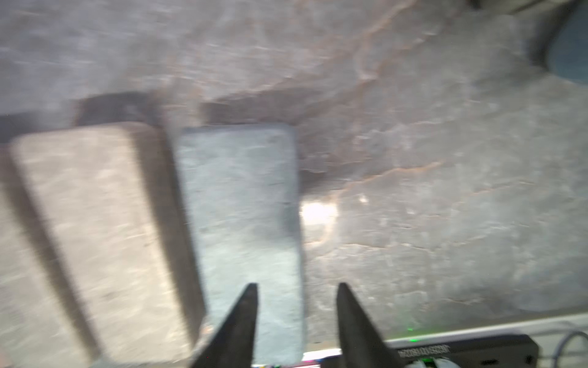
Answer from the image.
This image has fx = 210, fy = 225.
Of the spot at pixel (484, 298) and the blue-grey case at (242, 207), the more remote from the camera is the spot at pixel (484, 298).
